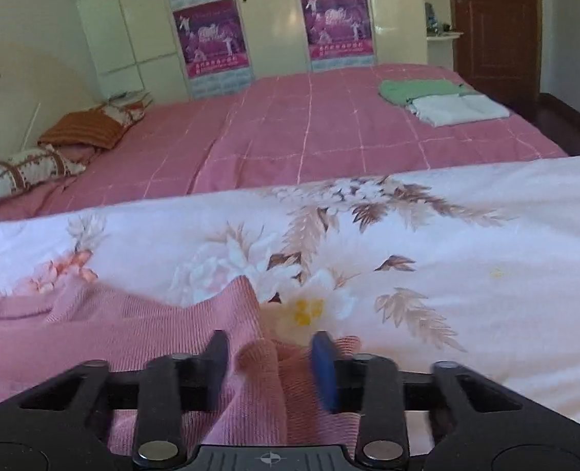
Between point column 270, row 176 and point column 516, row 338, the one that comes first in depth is point column 516, row 338.
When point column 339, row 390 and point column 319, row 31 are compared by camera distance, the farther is point column 319, row 31.
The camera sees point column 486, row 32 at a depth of 7.5 feet.
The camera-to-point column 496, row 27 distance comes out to 7.4 feet.
